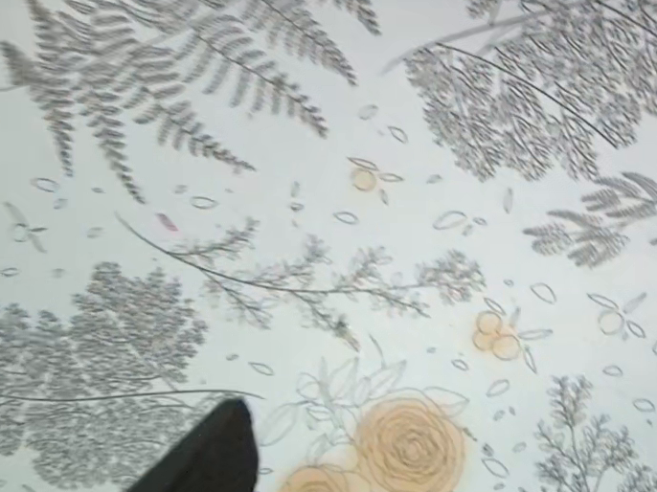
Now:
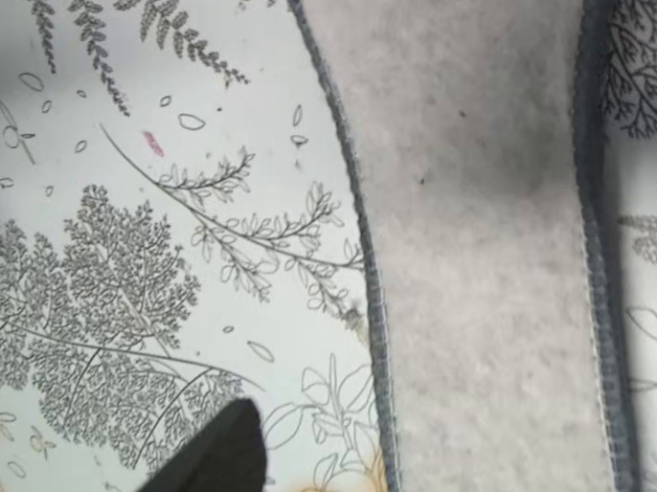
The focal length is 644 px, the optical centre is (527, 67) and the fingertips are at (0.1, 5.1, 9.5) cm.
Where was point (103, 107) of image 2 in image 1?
[119, 199]
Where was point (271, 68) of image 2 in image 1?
[274, 158]
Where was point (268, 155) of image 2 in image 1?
[270, 220]
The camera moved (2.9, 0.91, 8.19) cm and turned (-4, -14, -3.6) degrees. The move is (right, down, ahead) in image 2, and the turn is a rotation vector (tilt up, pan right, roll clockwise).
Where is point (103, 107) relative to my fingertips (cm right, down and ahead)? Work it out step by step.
In image 1: (119, 199)
Lens distortion: small
Without the rotation = (119, 199) rotated by (4, 14, 3.6) degrees = (311, 123)
Disparity in x = 311 - 103 = 208 px
Pixels from centre = 311 - 527 = -216 px
Depth = (focal length * move right - pixels from centre * move ahead) / disparity = (644 * 2.9 - (-216) * 8.19) / 208 = (1867.6 - (-1769.04)) / 208 = 3636.64 / 208 = 17.5 cm
Right of the camera = (x - centre x) * depth / focal length = (103 - 527) * 17.5 / 644 = -11.5 cm
Down from the camera = (y - centre y) * depth / focal length = (107 - 67) * 17.5 / 644 = 1.1 cm
From the fingertips = (right, down, depth) - fingertips = (-11.5, 1.1, 17.5) - (0.1, 5.1, 9.5) = (-11.6, -4.0, 8.0) cm
Between the fingers? no
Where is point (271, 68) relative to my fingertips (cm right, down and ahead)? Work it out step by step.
In image 1: (274, 158)
Lens distortion: small
Without the rotation = (274, 158) rotated by (4, 14, 3.6) degrees = (440, 98)
Disparity in x = 440 - 271 = 169 px
Pixels from centre = 440 - 527 = -87 px
Depth = (focal length * move right - pixels from centre * move ahead) / disparity = (644 * 2.9 - (-87) * 8.19) / 169 = (1867.6 - (-712.53)) / 169 = 2580.13 / 169 = 15.3 cm
Right of the camera = (x - centre x) * depth / focal length = (271 - 527) * 15.3 / 644 = -6.1 cm
Down from the camera = (y - centre y) * depth / focal length = (68 - 67) * 15.3 / 644 = 0.0 cm
From the fingertips = (right, down, depth) - fingertips = (-6.1, 0.0, 15.3) - (0.1, 5.1, 9.5) = (-6.2, -5.1, 5.8) cm
Between the fingers? no
